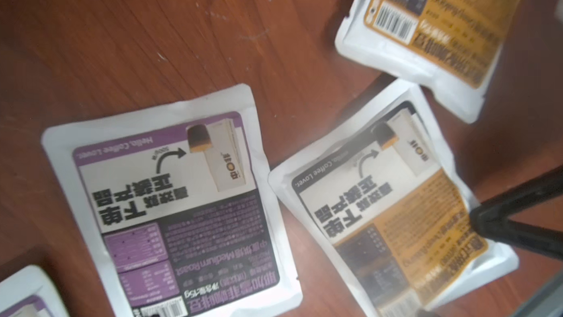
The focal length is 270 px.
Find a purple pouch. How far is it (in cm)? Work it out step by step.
Location: (179, 214)
Edges: (87, 248), (276, 200)
Size in the image = sqrt((276 - 87)^2 + (248 - 200)^2) = 195 px
Physical size ≈ 10.0 cm
Depth = focal length * physical size / size in the image = 270 * 10.0 / 195 = 13.8 cm
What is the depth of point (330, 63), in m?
0.15
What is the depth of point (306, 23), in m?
0.14
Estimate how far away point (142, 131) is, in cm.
13.5
